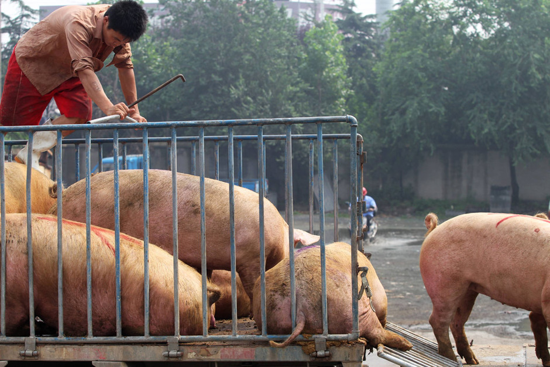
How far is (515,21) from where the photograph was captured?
22.5 metres

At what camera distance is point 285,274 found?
3078mm

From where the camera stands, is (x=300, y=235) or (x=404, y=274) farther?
(x=404, y=274)

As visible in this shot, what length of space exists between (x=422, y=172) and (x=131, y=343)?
2260 cm

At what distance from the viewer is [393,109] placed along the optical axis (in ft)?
78.4

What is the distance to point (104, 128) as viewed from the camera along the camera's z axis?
283cm

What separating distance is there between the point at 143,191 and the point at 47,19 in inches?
52.6

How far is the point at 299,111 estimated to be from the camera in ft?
79.7

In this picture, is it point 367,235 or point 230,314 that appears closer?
point 230,314

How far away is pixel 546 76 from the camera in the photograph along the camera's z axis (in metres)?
21.4

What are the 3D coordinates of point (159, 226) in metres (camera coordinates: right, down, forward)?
(-0.69, 0.25, 3.55)

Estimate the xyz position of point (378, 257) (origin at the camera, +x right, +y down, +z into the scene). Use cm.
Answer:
(220, 156, 1268)

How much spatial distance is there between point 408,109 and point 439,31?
359 centimetres

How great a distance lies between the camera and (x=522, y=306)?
4.21 meters

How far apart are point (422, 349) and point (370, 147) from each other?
21.2 metres

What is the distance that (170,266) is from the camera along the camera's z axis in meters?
3.06

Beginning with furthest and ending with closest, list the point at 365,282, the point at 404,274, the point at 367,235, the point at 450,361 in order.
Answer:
the point at 367,235
the point at 404,274
the point at 450,361
the point at 365,282

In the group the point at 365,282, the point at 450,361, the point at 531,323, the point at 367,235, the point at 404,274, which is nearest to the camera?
the point at 365,282

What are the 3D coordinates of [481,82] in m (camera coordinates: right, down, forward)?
(7.83, -3.83, 22.61)

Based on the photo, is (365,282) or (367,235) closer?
(365,282)

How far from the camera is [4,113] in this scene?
4074mm

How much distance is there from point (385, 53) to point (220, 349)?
24350 millimetres

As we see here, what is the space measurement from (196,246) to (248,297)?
1.85 feet
